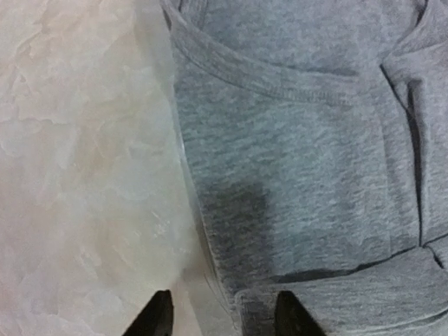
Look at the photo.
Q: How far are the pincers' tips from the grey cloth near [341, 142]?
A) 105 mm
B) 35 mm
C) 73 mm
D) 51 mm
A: A
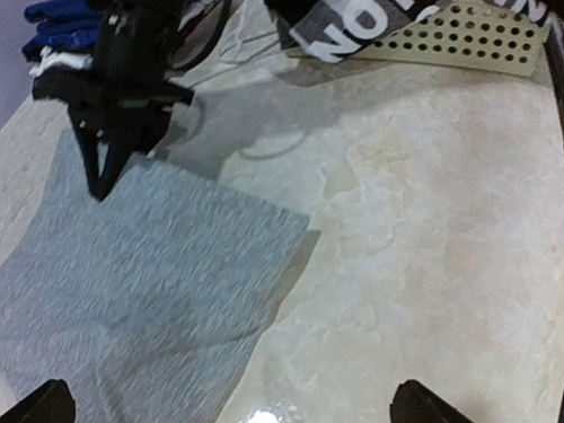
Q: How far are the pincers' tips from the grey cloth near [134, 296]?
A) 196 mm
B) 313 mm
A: A
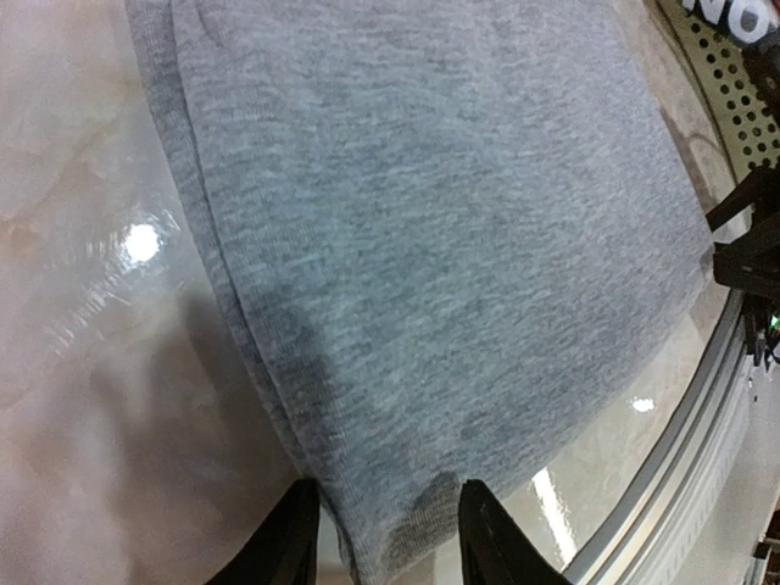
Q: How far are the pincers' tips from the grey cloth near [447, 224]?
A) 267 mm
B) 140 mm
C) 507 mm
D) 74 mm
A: D
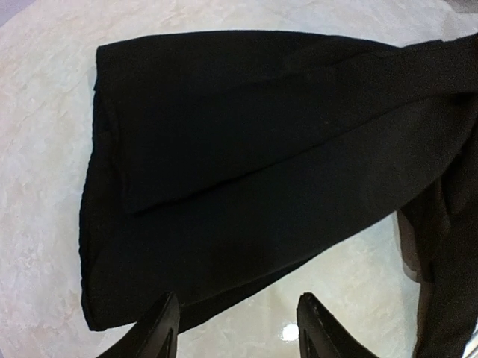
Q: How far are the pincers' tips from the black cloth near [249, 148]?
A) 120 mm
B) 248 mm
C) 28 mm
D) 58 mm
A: A
